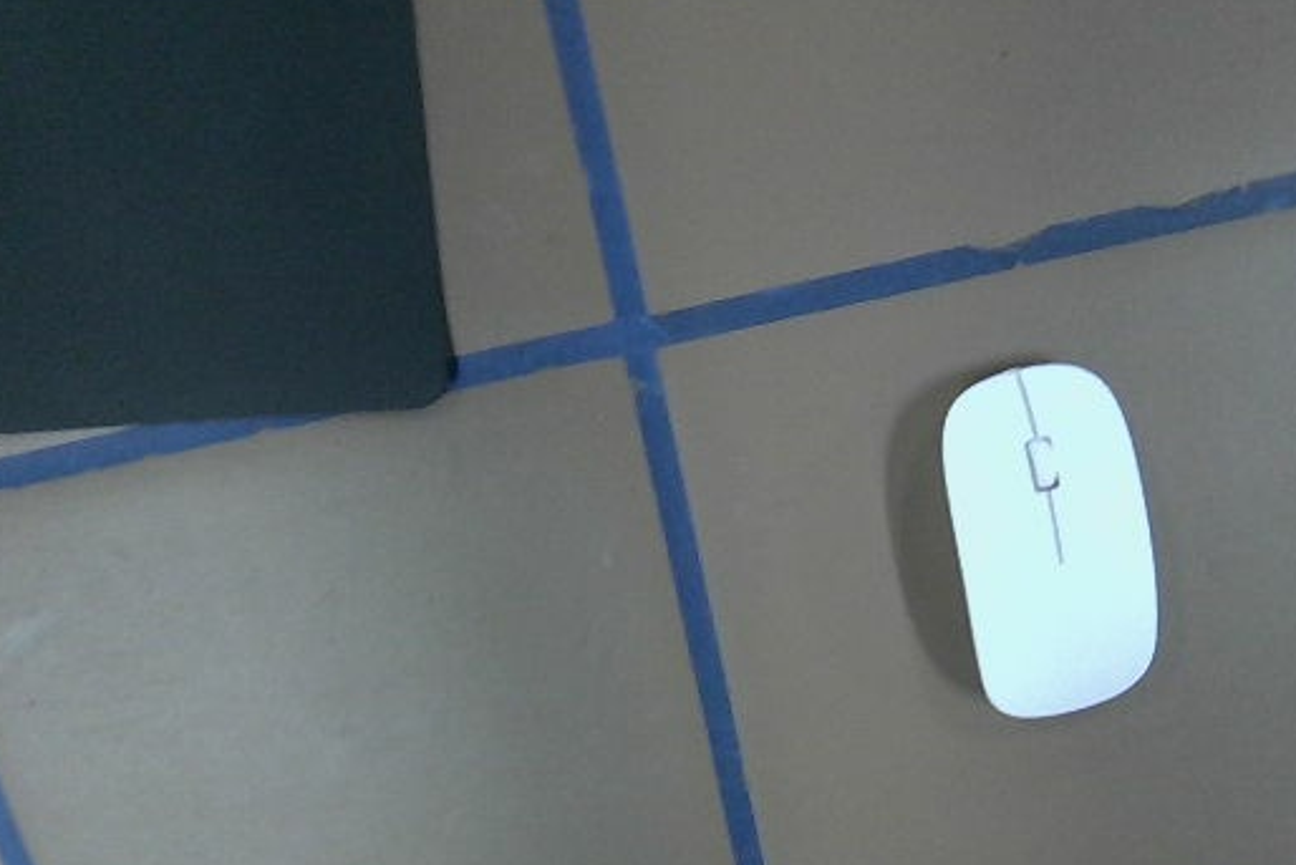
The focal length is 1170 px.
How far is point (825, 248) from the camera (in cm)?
35.0
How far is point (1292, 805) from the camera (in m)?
0.41
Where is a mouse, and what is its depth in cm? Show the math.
Pixel: (1042, 467)
Endpoints: (1023, 366), (1082, 707)
Size in the image = √((1082 - 1023)² + (707 - 366)²) = 346 px
Actual size ≈ 11.2 cm
Distance = focal length · actual size / size in the image = 1170 · 11.2 / 346 = 37.9 cm
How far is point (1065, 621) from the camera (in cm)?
36.3
